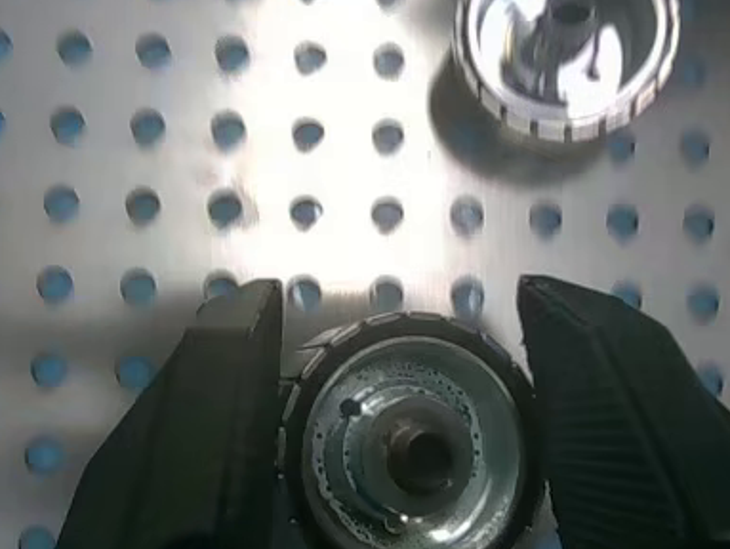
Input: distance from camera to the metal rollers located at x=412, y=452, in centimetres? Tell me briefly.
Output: Measured from the camera, the metal rollers located at x=412, y=452 is 10.2 centimetres away.
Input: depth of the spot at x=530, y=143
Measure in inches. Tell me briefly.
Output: The spot at x=530, y=143 is at a depth of 6.1 inches.
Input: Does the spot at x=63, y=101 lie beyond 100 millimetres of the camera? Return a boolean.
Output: true
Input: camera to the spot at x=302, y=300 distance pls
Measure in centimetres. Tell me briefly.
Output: The range from the camera to the spot at x=302, y=300 is 14.7 centimetres.
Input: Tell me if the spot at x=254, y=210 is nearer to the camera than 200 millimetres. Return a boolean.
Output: true
